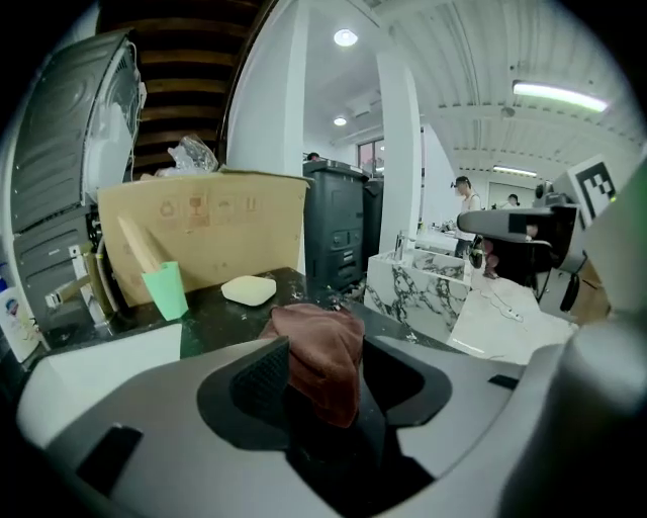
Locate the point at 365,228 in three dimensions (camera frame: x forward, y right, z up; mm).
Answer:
(1382, 367, 300)

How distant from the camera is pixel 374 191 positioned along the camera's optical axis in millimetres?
1289

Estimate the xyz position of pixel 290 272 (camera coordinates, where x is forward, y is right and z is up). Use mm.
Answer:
(425, -100, -35)

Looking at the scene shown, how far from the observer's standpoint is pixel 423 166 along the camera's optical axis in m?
4.695

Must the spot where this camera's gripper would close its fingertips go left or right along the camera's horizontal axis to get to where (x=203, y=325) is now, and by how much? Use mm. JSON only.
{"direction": "left", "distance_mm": 214}

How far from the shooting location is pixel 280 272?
0.424 metres

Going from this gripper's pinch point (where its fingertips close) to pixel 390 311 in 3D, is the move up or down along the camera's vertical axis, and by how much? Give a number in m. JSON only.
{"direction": "down", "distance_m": 0.197}

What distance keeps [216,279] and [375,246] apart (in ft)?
4.172

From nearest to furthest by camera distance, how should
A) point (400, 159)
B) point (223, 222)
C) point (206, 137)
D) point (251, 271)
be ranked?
point (223, 222) → point (251, 271) → point (400, 159) → point (206, 137)

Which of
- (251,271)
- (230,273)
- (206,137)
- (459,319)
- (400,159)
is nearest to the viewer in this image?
(230,273)

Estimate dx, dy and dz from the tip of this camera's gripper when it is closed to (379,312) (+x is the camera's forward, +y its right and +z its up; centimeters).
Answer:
(64.5, 27.2, -21.8)

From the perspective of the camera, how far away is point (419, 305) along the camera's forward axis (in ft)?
1.915

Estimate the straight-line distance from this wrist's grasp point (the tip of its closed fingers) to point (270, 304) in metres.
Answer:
0.204

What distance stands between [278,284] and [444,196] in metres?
5.981

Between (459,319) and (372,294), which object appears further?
(372,294)

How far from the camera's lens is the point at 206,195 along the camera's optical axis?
0.838 feet

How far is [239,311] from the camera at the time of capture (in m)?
0.250

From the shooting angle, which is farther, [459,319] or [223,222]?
[459,319]

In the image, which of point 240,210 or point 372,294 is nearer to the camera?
point 240,210

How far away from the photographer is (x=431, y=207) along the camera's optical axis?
15.086 feet

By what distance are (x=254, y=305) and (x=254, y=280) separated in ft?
0.228

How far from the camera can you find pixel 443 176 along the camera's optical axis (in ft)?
13.159

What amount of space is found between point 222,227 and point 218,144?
1922mm

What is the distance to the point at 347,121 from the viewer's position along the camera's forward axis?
4976 mm

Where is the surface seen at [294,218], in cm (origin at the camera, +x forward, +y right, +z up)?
(42.8, -9.0, 12.2)

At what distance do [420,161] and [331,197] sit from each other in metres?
0.815

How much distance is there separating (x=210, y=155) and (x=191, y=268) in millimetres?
351
